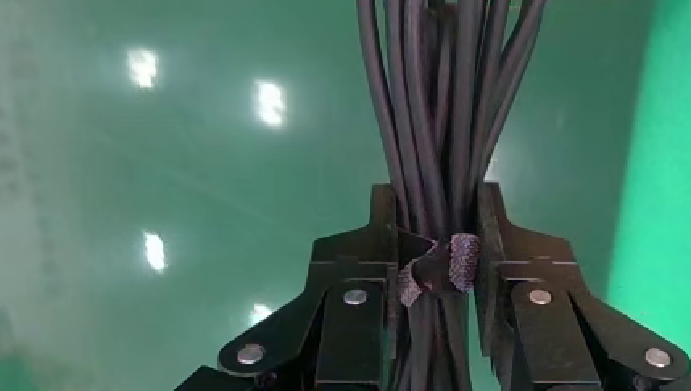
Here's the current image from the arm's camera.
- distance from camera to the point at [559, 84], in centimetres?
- 45.7 centimetres
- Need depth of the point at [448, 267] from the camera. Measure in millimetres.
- 154 millimetres
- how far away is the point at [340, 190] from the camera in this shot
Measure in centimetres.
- 63.0 centimetres
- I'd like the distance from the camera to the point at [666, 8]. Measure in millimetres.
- 396 millimetres
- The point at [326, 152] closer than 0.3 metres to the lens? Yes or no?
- no
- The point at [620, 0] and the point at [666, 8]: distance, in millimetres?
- 29 millimetres
